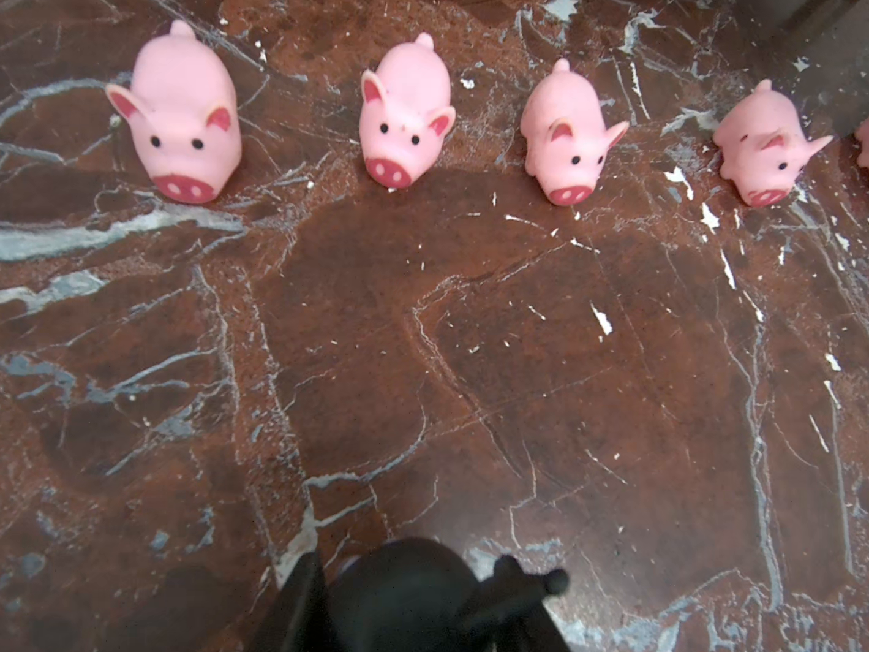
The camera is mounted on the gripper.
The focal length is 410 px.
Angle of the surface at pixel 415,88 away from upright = 83°
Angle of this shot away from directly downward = 24°
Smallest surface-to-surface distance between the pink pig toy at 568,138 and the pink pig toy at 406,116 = 3.6 cm
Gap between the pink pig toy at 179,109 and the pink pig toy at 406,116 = 4.0 cm
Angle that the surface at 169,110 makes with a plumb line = 88°
